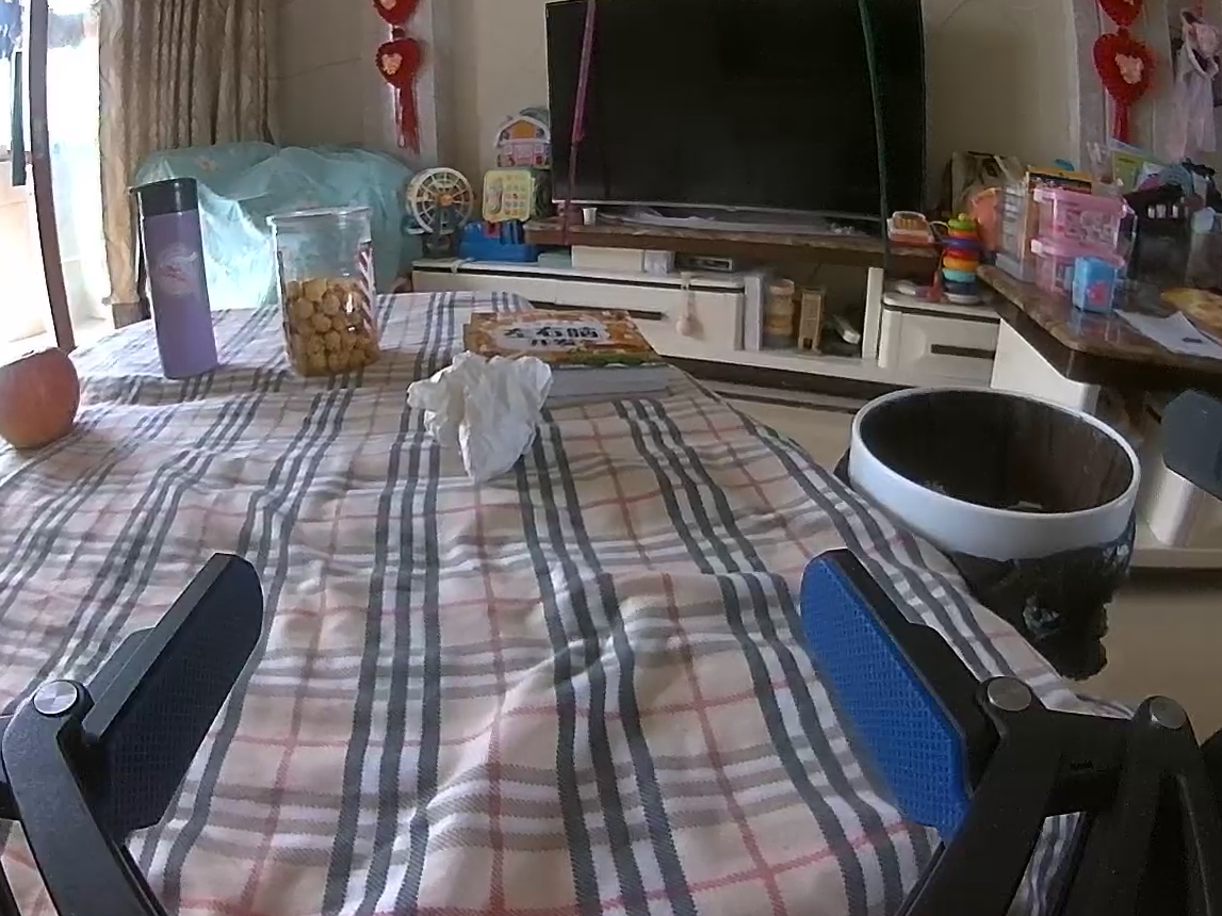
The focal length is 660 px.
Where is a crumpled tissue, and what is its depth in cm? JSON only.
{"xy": [486, 423], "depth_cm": 38.7}
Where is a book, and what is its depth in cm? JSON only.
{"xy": [566, 343], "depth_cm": 56.6}
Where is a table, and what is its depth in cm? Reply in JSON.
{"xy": [481, 705], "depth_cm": 22.3}
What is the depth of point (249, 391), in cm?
55.9
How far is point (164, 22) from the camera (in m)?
2.11
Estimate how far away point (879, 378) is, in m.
1.64
